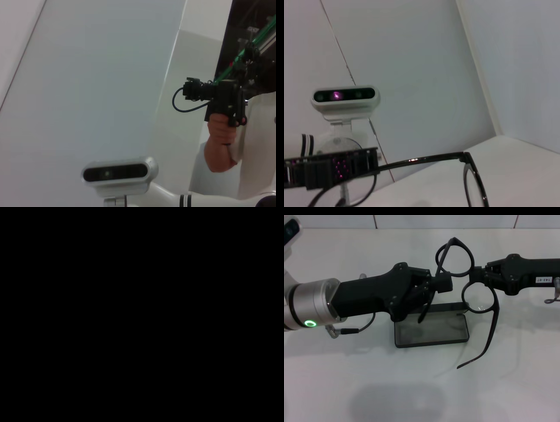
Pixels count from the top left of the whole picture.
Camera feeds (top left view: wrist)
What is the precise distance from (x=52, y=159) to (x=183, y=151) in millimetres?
1279

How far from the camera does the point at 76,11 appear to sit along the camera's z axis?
863mm

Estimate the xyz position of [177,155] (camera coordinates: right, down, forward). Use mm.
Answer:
(247, 328, 1910)

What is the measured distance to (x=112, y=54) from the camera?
842mm

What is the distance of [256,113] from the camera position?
43.94 inches

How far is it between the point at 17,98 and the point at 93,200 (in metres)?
0.323

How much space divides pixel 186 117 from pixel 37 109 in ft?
4.388

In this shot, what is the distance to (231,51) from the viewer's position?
5552 millimetres

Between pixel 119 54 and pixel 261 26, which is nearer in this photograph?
pixel 119 54

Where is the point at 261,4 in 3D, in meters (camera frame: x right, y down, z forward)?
(1.833, -1.473, 4.623)

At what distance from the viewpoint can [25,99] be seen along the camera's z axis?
78.9cm

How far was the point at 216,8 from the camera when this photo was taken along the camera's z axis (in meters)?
2.261

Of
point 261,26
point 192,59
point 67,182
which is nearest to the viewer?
point 67,182

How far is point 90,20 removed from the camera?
0.862 m

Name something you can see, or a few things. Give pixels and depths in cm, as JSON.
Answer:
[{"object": "person", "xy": [260, 127], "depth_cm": 107.2}]

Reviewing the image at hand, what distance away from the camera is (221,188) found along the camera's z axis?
2.033 metres

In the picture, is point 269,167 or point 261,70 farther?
point 261,70

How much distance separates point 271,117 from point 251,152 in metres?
0.143
